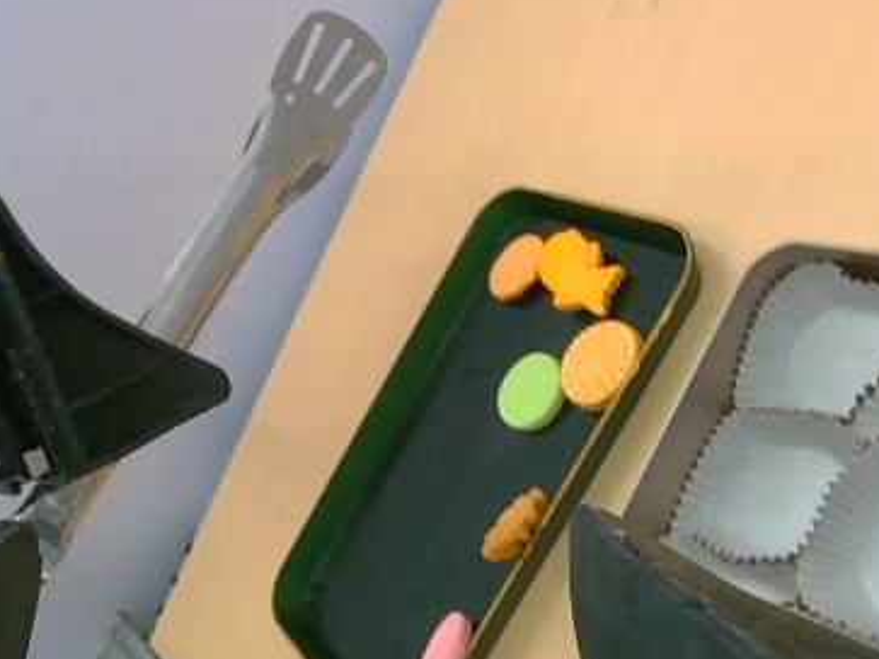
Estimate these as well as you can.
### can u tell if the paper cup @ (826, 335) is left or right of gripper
Easy: right.

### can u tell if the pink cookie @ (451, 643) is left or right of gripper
Easy: right.

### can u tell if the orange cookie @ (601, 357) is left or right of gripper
Easy: right.

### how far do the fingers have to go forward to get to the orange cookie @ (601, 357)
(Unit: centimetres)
Approximately 25.3 cm.

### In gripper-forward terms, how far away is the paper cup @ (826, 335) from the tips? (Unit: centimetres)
I'd say 19.2 cm.

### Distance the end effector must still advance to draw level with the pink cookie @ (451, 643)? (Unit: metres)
Close to 0.141 m.

